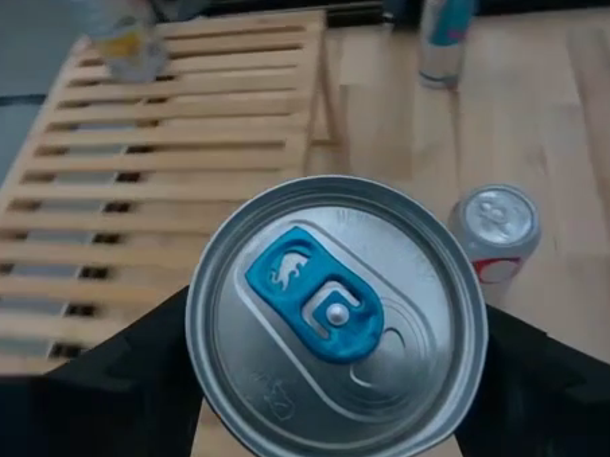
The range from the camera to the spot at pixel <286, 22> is 39.4 centimetres.
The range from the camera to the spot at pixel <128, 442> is 5.5 centimetres.
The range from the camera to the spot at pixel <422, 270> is 7.9 centimetres.
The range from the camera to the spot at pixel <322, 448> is 7.2 centimetres.
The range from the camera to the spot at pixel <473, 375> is 7.5 centimetres.
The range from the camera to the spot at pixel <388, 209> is 8.1 centimetres.
